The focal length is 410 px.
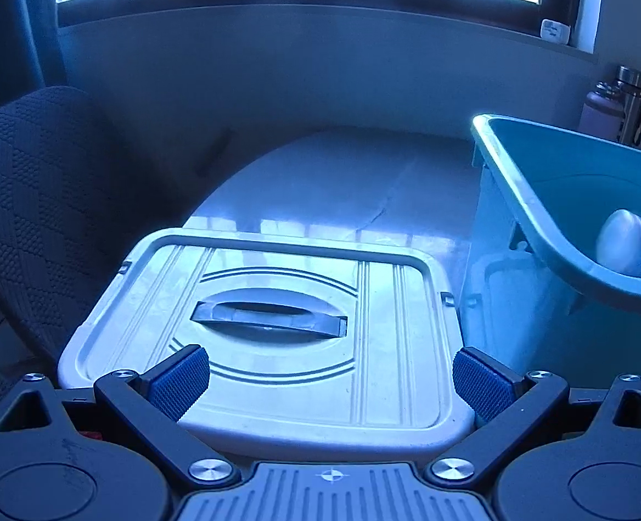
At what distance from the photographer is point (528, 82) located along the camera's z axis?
647 millimetres

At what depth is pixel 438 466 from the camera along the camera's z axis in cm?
6.2

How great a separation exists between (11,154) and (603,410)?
2.631 feet

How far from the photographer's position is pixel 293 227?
0.486m

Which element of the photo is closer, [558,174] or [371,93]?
[558,174]

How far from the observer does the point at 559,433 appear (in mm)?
81

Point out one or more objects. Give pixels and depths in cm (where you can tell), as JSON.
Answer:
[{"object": "dark padded chair", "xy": [37, 202]}, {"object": "teal plastic bin", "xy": [547, 224], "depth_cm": 18.6}, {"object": "grey bin lid", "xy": [284, 312], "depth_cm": 34.7}]

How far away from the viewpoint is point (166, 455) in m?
0.064

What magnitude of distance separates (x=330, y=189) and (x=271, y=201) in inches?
3.42

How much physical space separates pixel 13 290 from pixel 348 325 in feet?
1.764

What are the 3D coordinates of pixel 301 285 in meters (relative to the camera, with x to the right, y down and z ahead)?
(-0.017, 0.023, 0.376)

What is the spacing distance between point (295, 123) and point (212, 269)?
487 millimetres

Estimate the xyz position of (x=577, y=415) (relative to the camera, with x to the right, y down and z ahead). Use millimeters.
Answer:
(61, 38, 79)

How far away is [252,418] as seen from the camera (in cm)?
26.3

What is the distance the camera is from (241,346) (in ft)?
1.032

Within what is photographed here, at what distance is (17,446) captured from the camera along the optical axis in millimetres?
55

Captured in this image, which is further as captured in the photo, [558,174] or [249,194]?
[249,194]

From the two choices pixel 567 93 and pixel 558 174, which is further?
pixel 567 93
